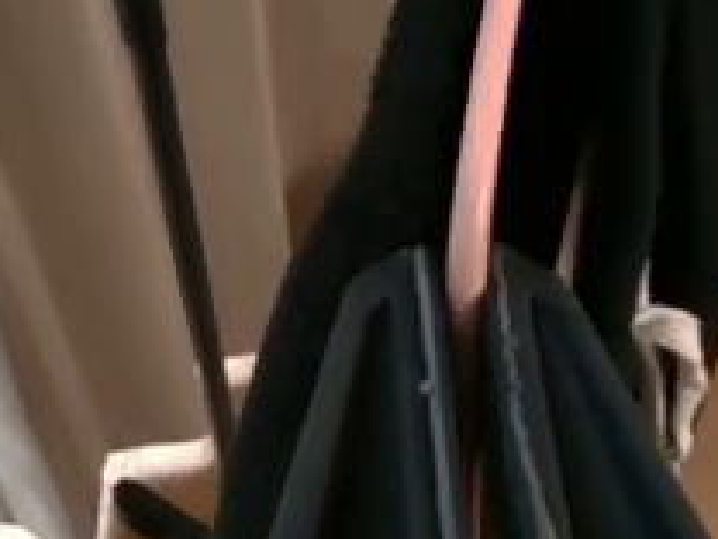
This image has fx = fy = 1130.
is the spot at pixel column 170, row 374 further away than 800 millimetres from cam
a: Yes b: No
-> a
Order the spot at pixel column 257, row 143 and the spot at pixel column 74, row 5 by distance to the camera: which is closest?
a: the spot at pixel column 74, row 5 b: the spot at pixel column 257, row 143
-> a
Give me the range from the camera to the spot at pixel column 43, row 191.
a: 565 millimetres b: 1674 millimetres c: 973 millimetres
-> c
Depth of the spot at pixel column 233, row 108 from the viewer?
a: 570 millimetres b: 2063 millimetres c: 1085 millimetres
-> c
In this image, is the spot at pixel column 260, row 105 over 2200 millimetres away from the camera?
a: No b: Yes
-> a
